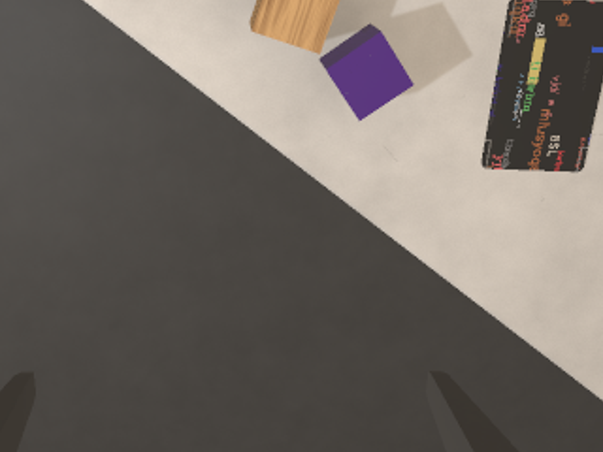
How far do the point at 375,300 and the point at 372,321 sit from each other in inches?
1.52

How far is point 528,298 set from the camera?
469 millimetres

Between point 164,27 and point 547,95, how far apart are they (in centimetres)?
19.6

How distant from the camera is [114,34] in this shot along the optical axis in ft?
3.775

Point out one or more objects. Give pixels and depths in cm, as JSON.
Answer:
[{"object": "card", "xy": [549, 83], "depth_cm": 42.5}, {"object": "cube", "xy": [296, 4], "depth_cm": 36.7}]

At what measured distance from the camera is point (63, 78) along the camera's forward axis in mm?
1165

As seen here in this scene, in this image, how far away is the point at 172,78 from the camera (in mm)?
1181

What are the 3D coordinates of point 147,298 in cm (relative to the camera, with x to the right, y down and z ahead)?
(-25.3, 11.9, 130.3)

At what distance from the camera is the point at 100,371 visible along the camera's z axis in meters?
1.343

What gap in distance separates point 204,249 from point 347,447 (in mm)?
459

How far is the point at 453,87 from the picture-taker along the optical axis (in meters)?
0.421

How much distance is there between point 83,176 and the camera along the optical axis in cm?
122.0

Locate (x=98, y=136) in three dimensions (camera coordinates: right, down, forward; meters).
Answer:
(-0.307, -0.136, 1.200)

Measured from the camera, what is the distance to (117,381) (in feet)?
4.439
